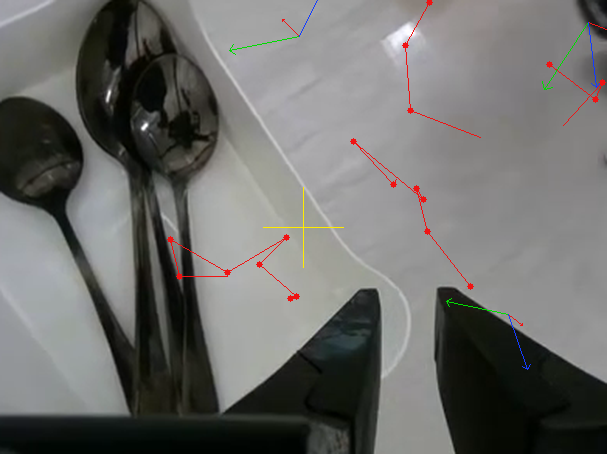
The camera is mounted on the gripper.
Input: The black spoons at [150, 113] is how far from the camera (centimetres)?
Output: 22.5
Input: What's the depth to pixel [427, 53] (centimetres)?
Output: 29.6
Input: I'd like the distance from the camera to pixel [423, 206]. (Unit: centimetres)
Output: 28.5
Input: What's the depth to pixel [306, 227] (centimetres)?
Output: 27.0
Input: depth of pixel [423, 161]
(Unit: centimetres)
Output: 28.8
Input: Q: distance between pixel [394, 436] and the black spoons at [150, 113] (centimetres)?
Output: 20.4
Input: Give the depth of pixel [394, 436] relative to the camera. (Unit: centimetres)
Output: 26.8
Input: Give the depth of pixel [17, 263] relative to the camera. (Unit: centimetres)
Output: 23.6
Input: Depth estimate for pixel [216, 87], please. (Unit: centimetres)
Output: 26.8
